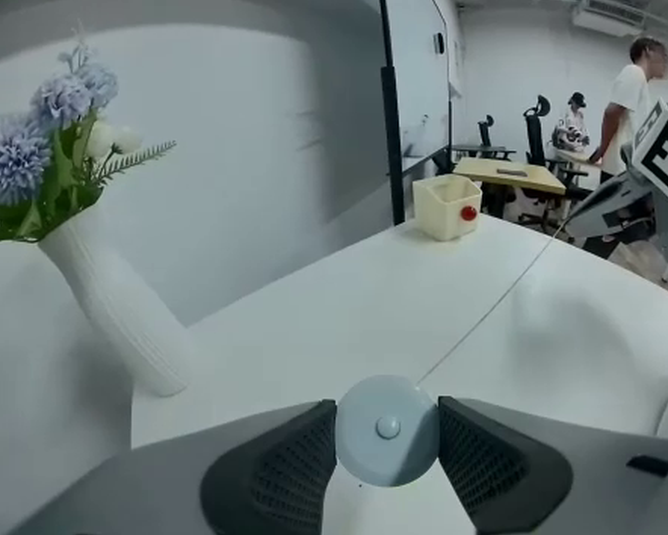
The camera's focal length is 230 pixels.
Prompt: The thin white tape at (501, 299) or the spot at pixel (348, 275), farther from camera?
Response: The spot at pixel (348, 275).

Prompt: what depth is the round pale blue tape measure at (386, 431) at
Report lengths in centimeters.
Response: 7.8 cm.

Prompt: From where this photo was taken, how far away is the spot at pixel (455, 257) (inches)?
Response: 14.6 in.

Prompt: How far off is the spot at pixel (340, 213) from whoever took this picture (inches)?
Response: 39.6 in.

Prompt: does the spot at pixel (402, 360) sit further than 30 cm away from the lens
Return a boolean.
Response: False

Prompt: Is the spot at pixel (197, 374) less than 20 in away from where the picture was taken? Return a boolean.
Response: True

